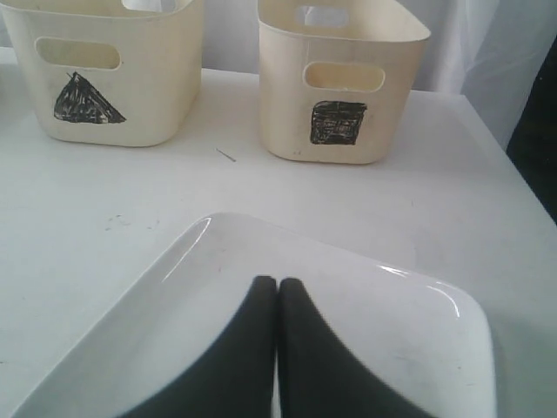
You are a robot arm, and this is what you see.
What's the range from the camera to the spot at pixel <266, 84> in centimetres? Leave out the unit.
46.0

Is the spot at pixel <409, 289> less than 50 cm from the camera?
yes

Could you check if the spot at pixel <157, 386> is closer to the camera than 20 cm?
no

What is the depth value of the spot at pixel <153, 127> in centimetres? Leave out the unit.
50.1

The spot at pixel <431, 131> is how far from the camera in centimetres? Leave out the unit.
61.0

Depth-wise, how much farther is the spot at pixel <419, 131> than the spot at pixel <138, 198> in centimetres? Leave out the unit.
17.4

